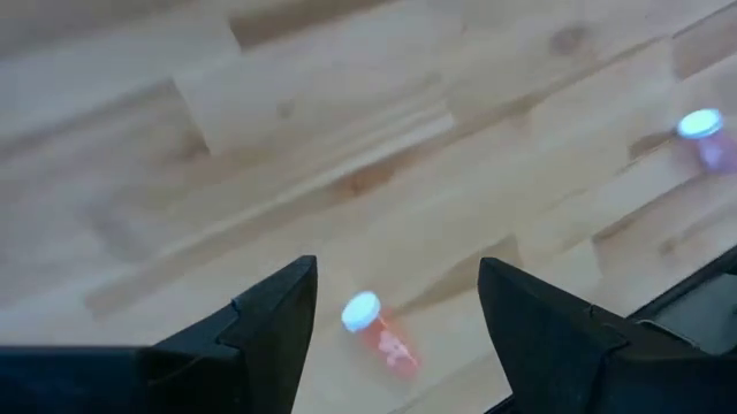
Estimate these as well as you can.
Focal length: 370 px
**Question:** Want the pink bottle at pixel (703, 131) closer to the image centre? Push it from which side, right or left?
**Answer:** Right

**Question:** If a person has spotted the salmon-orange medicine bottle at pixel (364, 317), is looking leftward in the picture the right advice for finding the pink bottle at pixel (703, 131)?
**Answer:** No

